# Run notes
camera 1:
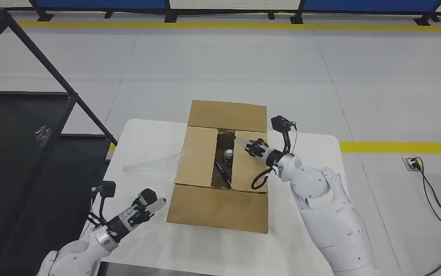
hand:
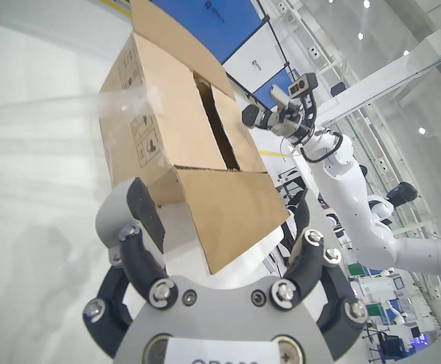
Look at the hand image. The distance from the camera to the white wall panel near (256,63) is three hundred fifteen centimetres.
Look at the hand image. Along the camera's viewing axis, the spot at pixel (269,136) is four hundred twenty-four centimetres out.
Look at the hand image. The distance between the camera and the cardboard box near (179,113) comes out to twenty-four centimetres.
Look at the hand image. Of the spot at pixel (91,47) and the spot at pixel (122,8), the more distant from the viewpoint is the spot at pixel (122,8).
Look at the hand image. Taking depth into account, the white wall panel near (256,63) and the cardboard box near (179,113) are three hundred seventy-three centimetres apart.
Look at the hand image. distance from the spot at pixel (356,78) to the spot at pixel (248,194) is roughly nine hundred fifty-four centimetres
